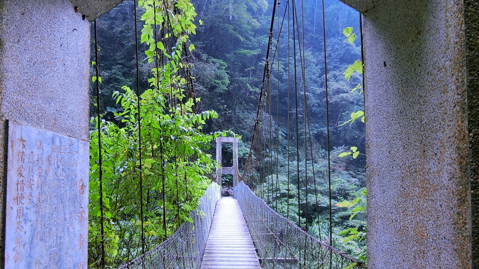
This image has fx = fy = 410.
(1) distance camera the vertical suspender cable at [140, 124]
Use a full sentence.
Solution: The distance from the camera to the vertical suspender cable at [140, 124] is 131.1 in.
